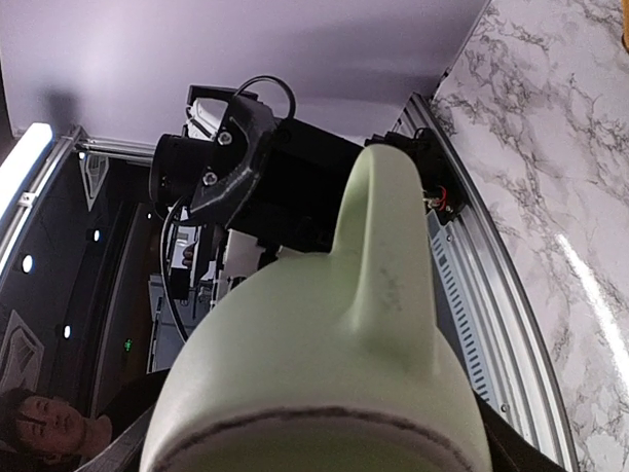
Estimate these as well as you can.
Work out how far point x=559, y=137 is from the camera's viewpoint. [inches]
13.8 inches.
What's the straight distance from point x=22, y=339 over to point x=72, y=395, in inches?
47.5 inches.
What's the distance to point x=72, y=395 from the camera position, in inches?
123.7 inches.
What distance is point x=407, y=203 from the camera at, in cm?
7.3 centimetres.
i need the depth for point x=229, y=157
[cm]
17.1 centimetres.
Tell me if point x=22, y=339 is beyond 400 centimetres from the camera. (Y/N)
N.
